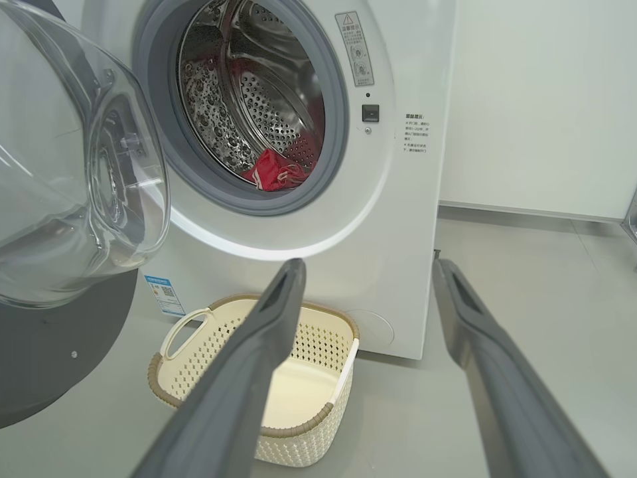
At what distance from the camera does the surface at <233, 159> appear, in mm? 766 mm.
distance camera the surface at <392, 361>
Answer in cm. 59.0 cm.
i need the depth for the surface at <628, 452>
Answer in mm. 383 mm.
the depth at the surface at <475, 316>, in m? 0.088 m.
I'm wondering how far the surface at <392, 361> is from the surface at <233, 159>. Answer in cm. 55.4 cm.
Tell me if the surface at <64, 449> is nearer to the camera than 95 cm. Yes.
